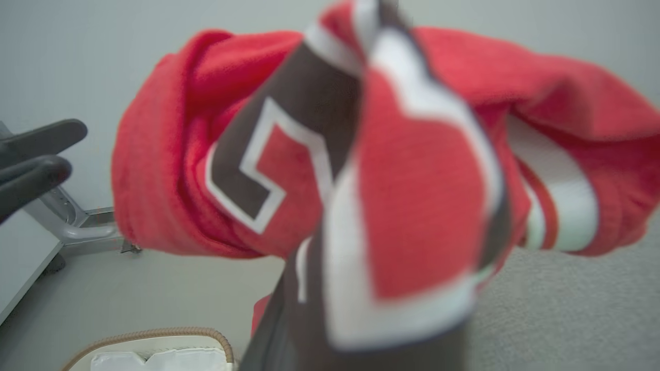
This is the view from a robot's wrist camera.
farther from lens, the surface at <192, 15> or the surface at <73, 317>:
surface at <73, 317>
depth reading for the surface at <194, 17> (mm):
519
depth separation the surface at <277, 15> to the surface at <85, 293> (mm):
145
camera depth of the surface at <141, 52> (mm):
552
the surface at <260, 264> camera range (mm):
705
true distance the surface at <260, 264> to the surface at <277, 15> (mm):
610
